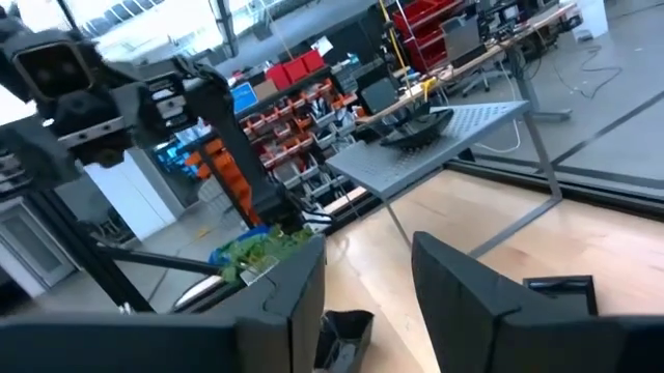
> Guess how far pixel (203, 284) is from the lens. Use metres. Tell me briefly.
Pixel (203, 284) is at a depth of 0.812 metres.
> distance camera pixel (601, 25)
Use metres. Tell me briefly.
Pixel (601, 25) has a depth from the camera of 3.688 metres.
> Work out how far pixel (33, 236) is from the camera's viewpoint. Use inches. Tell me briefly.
The distance from the camera to pixel (33, 236) is 179.3 inches.
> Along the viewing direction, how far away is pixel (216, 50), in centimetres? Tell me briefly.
From where the picture was taken, pixel (216, 50) is about 429.2 centimetres away.
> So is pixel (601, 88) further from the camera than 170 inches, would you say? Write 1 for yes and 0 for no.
0
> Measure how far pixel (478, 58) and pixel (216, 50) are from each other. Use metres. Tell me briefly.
The direct distance between pixel (478, 58) and pixel (216, 50) works out to 3.289 metres.
